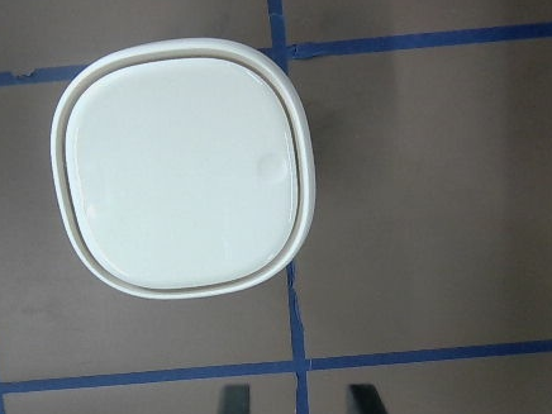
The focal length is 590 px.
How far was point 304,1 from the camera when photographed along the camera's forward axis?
0.403 meters

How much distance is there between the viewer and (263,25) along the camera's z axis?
15.98 inches

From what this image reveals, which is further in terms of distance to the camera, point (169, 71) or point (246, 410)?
point (169, 71)

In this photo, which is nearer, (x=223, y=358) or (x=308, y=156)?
(x=308, y=156)

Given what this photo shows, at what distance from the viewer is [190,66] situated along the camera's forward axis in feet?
0.912

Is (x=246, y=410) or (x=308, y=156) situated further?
(x=308, y=156)

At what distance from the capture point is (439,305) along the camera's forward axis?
45.7 centimetres

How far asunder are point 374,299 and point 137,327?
18.5cm

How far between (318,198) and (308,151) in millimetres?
144

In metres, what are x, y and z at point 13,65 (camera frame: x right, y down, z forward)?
(-0.185, -0.100, 0.406)

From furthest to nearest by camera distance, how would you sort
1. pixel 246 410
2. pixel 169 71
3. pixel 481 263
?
pixel 481 263 → pixel 169 71 → pixel 246 410

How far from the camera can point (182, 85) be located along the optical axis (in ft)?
0.918

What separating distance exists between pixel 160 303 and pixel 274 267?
6.85 inches

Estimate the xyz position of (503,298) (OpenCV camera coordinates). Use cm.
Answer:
(17.5, 7.0, 45.7)

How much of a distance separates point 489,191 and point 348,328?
148mm

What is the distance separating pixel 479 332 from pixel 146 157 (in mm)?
309

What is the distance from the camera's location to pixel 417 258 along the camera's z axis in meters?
0.448

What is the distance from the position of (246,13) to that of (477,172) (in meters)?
0.203

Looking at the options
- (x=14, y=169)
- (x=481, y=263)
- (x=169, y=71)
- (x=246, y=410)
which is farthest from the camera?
(x=481, y=263)

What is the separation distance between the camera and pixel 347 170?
0.430 metres

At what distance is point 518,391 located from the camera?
1.560ft

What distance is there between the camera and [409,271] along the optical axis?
45.0cm

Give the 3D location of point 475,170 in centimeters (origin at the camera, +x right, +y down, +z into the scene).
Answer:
(14.6, -2.7, 43.3)
